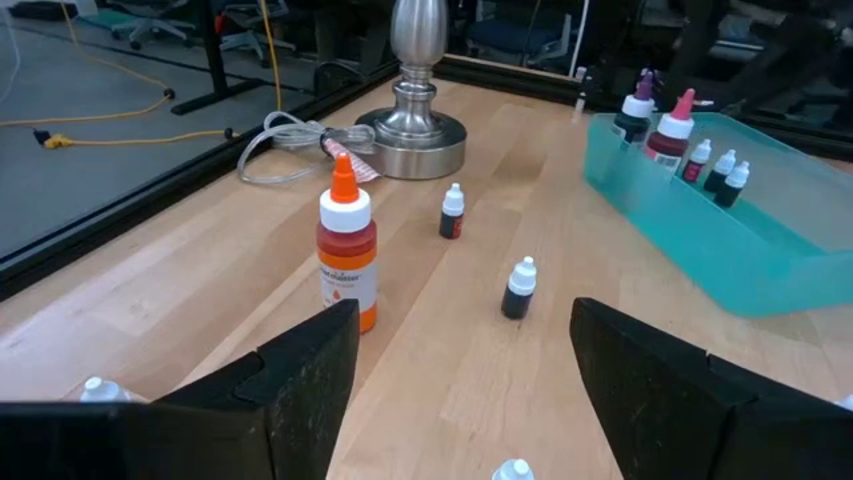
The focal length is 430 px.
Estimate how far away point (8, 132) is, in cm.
234.7
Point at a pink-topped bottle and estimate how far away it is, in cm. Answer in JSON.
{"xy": [668, 140], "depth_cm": 38.9}
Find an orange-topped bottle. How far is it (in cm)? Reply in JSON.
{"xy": [344, 227], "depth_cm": 23.3}
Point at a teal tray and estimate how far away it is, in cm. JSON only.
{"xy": [763, 251], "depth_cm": 29.3}
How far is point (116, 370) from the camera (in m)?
0.248
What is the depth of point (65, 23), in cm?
377.8
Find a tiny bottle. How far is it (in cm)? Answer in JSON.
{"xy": [455, 198], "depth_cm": 35.9}
